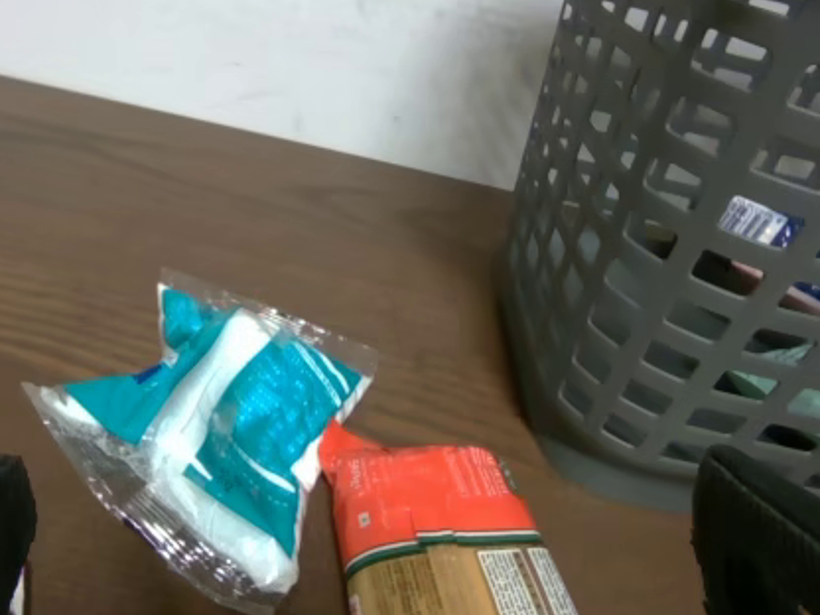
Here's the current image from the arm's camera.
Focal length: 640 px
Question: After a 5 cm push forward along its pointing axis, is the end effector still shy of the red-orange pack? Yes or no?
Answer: yes

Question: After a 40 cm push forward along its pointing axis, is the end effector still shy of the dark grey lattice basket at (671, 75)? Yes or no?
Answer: no

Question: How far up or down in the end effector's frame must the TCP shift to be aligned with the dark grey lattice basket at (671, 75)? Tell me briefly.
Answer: Move the gripper 3.3 cm up.

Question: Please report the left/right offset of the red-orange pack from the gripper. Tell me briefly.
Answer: 4.1 cm right, roughly.

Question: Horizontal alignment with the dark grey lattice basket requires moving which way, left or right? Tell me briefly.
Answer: I'm going with right.

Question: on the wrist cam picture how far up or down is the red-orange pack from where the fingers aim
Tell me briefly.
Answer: Shift 12.6 cm down to line up.

